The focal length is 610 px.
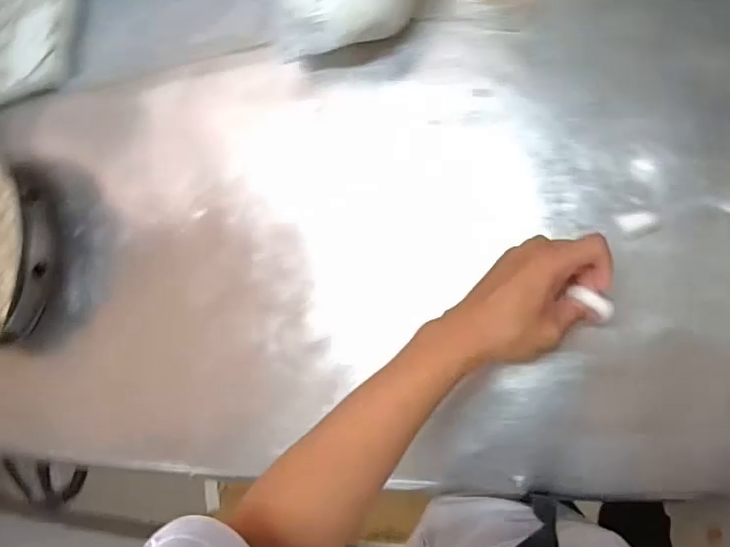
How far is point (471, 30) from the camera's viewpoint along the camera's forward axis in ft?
1.869

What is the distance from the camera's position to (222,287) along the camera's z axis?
642 mm

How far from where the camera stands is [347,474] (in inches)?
15.07

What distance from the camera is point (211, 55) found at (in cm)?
63.5

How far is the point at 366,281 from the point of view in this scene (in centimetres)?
59.8

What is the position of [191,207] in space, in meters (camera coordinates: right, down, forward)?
(-0.191, -0.077, 0.650)

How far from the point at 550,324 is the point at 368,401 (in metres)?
0.147

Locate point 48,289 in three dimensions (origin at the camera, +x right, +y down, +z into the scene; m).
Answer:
(-0.414, 0.001, 0.716)

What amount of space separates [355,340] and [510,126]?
0.838 feet

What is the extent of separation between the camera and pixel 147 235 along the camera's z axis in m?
0.673

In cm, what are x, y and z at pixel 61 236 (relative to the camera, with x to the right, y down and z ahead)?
(-38.9, -6.3, 71.1)

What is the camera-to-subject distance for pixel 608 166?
0.531 meters

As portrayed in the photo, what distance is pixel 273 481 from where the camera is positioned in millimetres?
383

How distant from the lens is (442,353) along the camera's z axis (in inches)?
16.78
